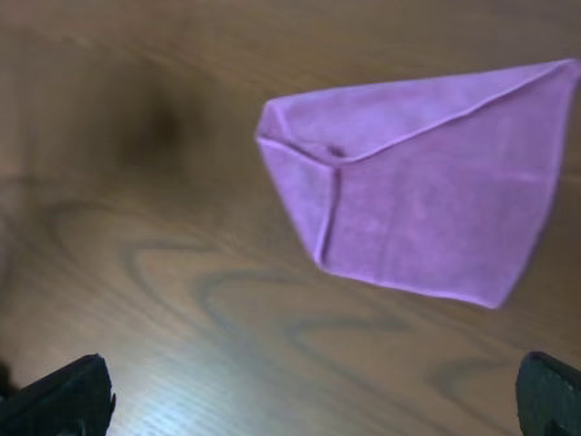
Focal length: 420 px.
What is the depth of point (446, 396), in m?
0.352
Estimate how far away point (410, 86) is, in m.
0.454
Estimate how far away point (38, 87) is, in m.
0.534
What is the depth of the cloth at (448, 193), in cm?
40.4
